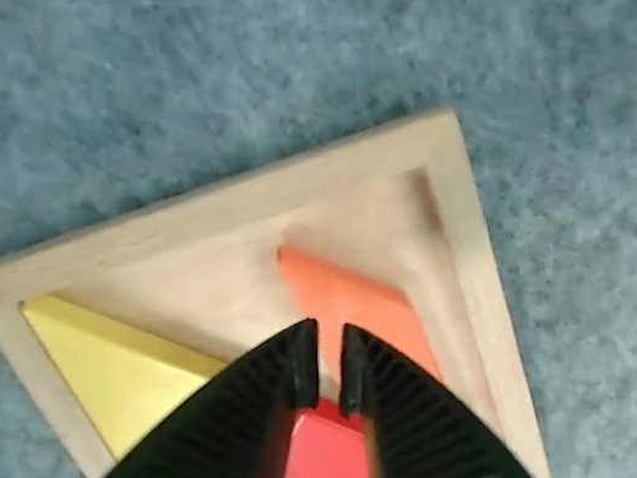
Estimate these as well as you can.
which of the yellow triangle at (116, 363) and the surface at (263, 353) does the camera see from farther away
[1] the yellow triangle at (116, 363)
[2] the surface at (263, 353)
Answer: [1]
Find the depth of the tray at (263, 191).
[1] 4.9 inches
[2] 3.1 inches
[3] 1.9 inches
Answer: [1]
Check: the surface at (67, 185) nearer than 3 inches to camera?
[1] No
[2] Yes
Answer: [1]
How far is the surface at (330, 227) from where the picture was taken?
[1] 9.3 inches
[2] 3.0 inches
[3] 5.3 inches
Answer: [3]
